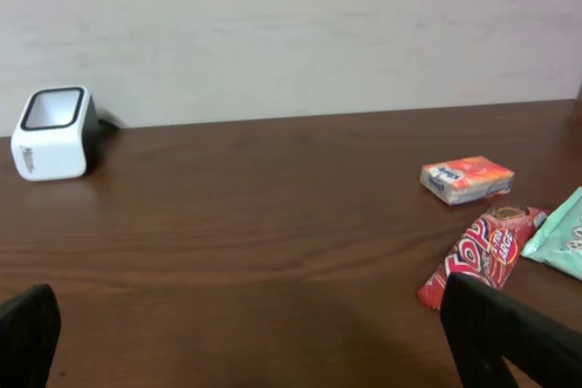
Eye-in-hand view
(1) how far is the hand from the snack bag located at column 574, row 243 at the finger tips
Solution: The gap is 338 mm.
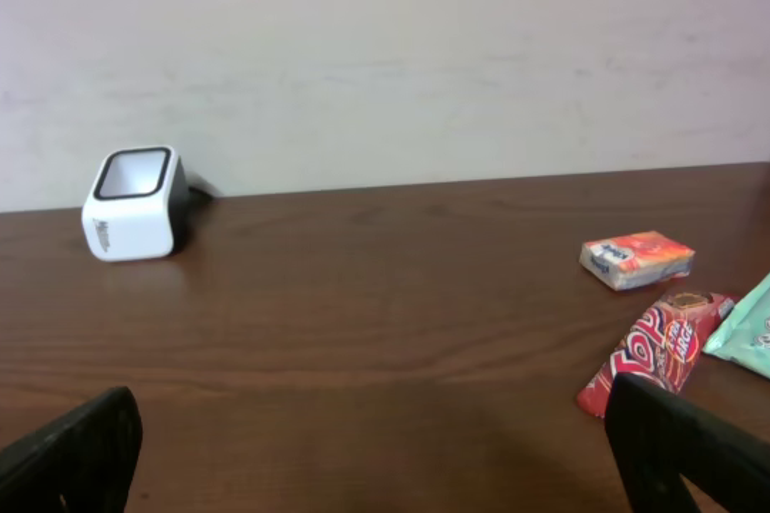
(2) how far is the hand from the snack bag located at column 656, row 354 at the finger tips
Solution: The gap is 289 mm.
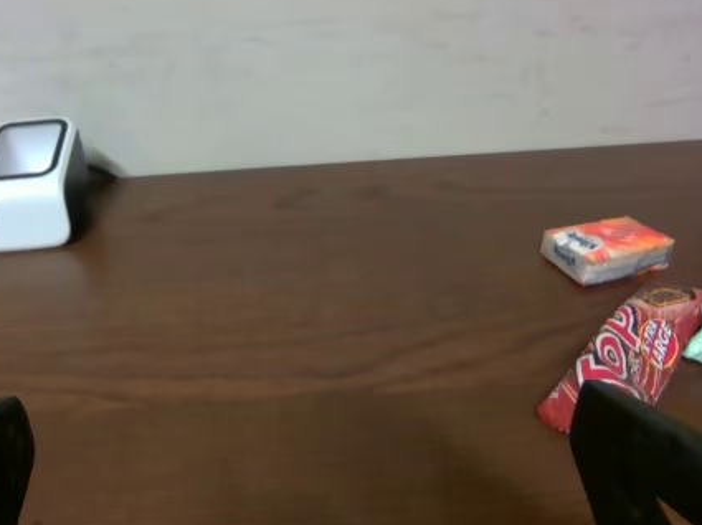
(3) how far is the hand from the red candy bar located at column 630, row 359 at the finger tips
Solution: The gap is 291 mm.
